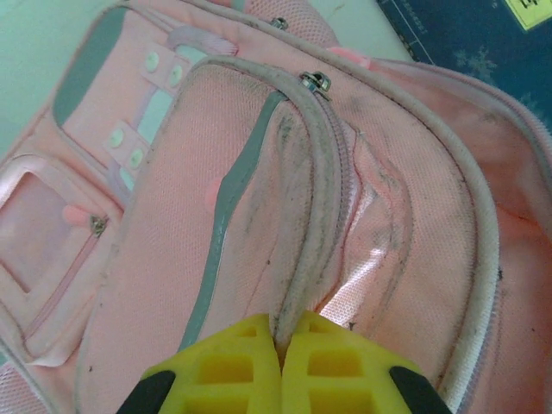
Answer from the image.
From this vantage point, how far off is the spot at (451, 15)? 29.8 cm
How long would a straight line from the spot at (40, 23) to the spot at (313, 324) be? 44.2 cm
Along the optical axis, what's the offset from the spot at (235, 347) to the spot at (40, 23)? 28.7 cm
